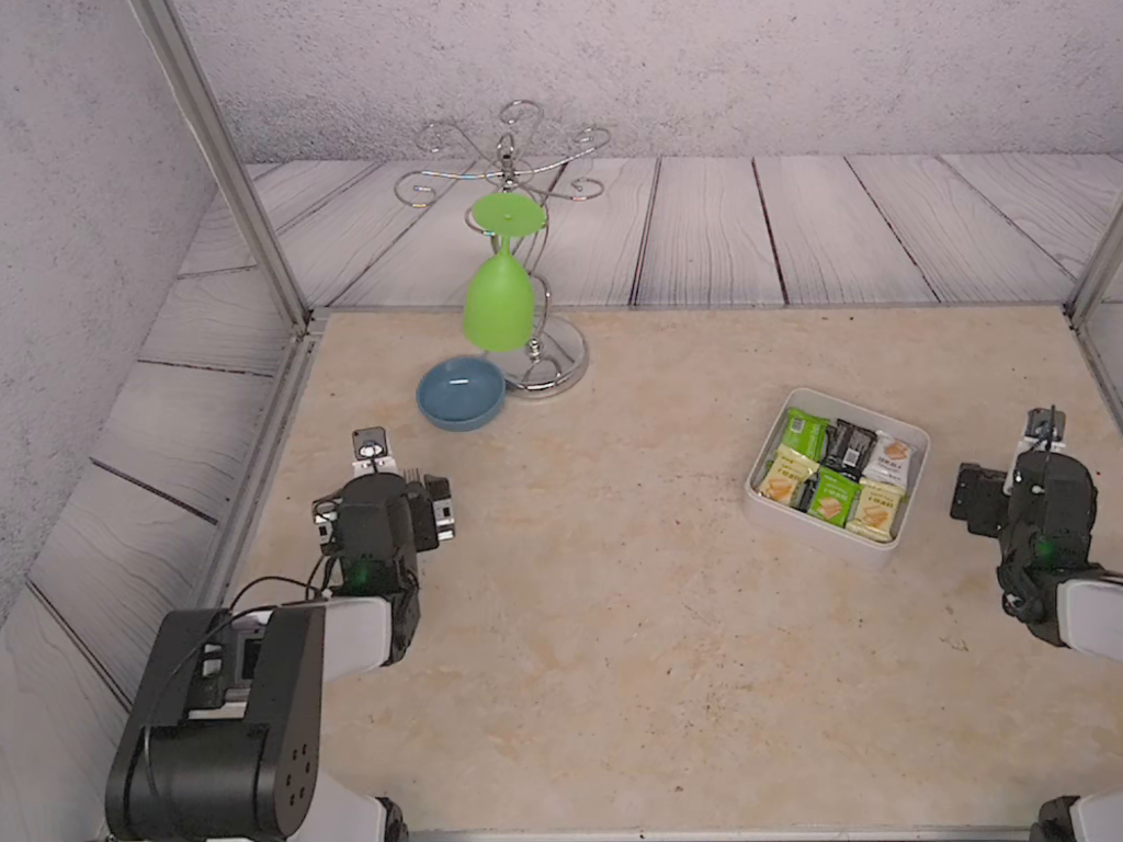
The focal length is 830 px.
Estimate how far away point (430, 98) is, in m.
1.017
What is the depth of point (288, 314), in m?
1.248
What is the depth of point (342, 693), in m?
0.882
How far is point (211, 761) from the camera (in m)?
0.448
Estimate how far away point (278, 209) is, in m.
1.140
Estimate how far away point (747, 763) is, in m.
0.831
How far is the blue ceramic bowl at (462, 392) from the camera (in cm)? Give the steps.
Opposite edges: (417, 392), (506, 392)
Physical size ~ 12.4 cm
Size in pixels = 506 - 417 = 89 px
Depth = focal length * physical size / size in pixels = 830 * 12.4 / 89 = 115.6 cm
